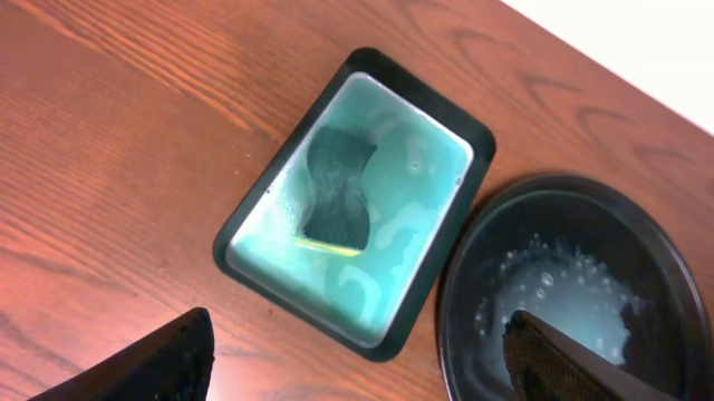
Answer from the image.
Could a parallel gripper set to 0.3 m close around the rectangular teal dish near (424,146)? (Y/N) Y
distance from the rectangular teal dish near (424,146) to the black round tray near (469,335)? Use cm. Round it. About 21 cm, straight-line.
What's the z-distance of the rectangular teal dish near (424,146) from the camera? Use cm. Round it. I'd say 40 cm.
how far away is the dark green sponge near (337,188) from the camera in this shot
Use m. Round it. Estimated at 0.34 m.
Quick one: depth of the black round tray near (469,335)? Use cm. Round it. Close to 37 cm.
